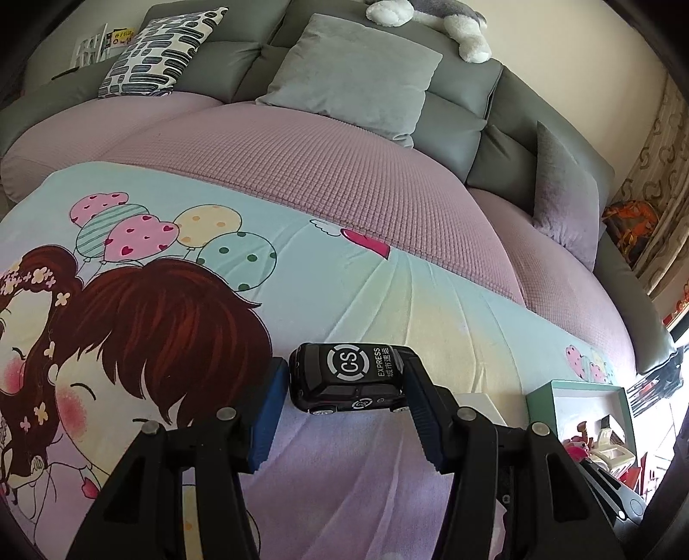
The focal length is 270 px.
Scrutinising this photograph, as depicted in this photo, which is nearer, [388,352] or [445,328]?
[388,352]

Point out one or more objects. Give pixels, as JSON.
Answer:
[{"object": "patterned curtain", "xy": [663, 172]}]

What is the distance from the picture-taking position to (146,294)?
0.435 feet

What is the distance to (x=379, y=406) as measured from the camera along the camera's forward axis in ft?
0.406

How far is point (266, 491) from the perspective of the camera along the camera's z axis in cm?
9.8

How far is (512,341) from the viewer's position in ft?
0.749

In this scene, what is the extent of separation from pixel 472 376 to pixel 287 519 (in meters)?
0.163

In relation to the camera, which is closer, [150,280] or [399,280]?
[150,280]

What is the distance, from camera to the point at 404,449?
5.26 inches

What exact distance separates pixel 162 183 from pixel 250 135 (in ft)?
0.672

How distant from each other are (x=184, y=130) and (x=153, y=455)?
47.0cm

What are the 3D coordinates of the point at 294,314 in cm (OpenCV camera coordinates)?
(-3.1, 1.1, 16.6)

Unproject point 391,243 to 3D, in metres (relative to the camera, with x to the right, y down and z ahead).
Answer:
(0.054, -0.060, 0.291)

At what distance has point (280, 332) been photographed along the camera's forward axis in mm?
155

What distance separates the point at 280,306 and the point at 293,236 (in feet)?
0.249

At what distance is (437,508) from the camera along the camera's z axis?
113 mm

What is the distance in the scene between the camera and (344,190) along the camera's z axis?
1.046ft

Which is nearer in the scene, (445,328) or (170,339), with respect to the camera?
(170,339)
